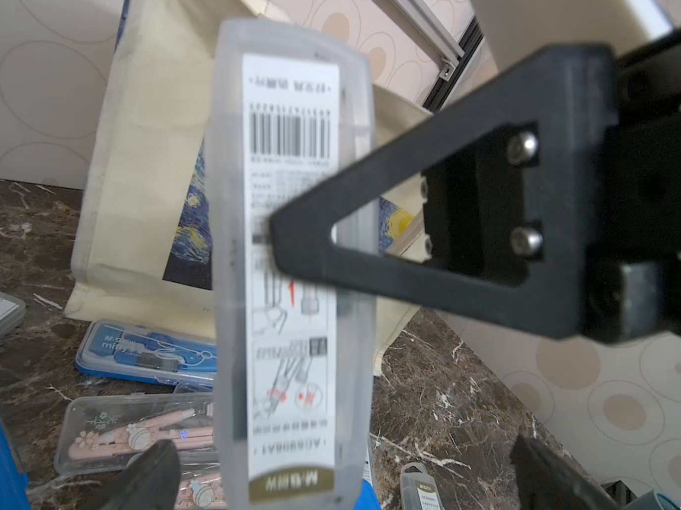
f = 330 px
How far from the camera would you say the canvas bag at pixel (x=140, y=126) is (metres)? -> Estimated at 0.233 m.
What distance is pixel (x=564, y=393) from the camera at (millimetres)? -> Maybe 630 mm.
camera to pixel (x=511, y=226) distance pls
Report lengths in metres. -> Looks like 0.086 m.
